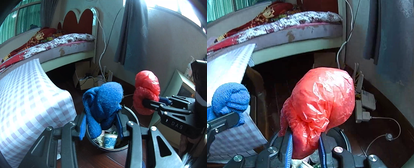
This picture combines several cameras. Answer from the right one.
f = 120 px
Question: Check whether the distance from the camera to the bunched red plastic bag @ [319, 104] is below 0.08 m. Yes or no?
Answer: no

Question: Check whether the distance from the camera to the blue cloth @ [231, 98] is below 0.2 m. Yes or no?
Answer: yes

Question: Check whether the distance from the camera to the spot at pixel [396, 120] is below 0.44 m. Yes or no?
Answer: no

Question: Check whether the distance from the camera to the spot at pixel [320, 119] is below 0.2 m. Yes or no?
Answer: yes

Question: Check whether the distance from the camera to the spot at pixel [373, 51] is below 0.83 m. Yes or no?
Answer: yes

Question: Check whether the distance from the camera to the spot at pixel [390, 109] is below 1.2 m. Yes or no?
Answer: yes

